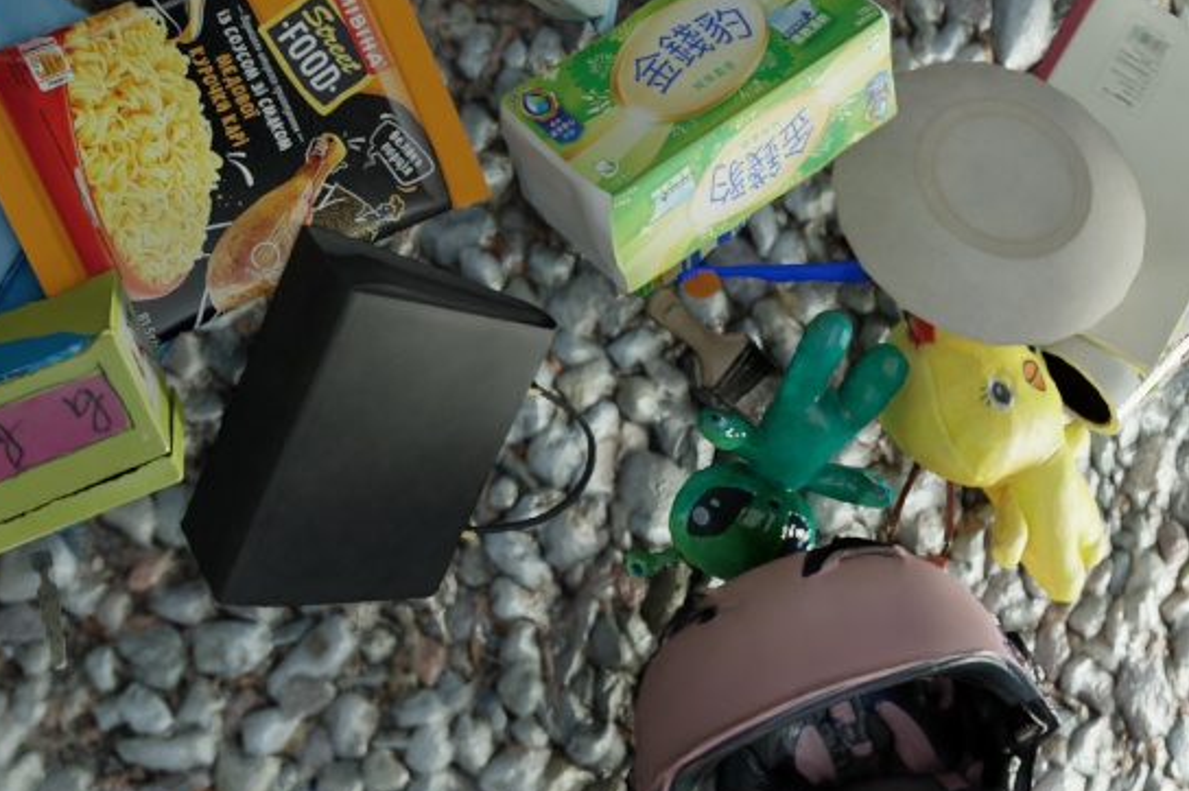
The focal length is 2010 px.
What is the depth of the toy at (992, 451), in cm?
116.9
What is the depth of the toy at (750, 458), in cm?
112.1
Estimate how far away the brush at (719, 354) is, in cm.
112.0
